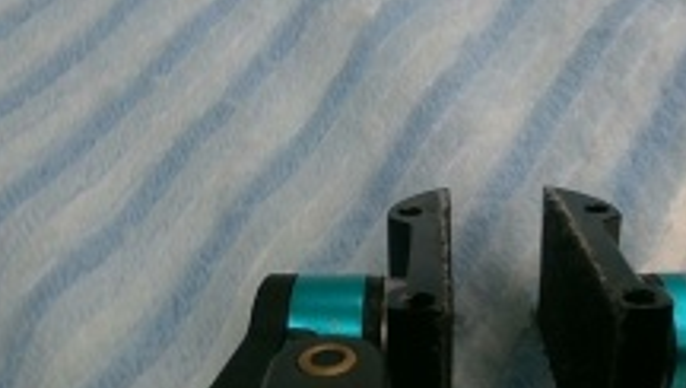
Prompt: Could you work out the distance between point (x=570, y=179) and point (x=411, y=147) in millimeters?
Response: 29 mm

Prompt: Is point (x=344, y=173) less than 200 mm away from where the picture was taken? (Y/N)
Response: Y

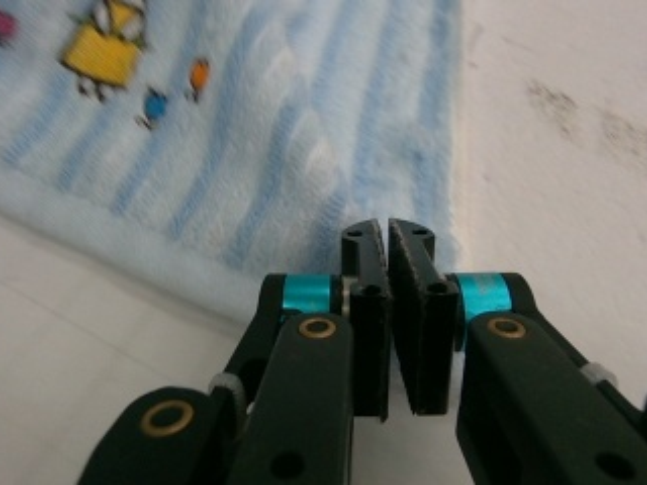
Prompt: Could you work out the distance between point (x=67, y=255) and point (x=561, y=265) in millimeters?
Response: 137 mm

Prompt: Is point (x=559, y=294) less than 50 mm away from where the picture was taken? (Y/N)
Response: N

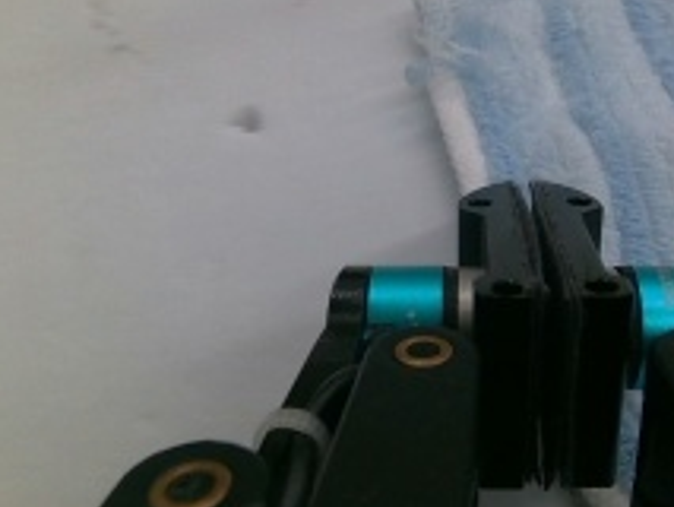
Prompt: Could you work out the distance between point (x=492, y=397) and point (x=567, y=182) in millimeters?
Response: 41 mm

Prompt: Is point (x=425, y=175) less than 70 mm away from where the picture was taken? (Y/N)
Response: N

